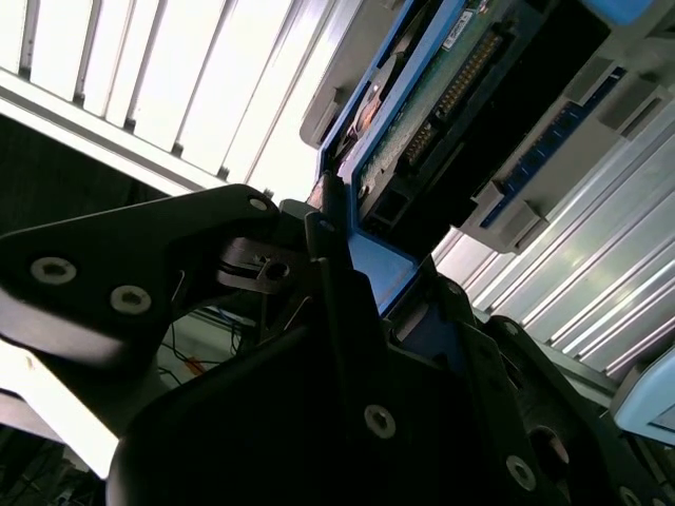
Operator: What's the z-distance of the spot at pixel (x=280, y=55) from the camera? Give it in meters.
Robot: Roughly 0.293 meters from the viewpoint.
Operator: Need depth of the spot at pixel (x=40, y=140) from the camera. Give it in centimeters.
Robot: It's roughly 118.5 centimeters from the lens.
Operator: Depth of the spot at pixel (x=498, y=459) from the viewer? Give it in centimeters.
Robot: The depth is 7.0 centimeters.
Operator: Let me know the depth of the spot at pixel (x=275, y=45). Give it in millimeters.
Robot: Around 289 millimeters.
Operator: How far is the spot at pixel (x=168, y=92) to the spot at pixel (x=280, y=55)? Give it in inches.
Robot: ~3.5 inches
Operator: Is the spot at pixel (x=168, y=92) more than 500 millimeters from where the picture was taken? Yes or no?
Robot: No
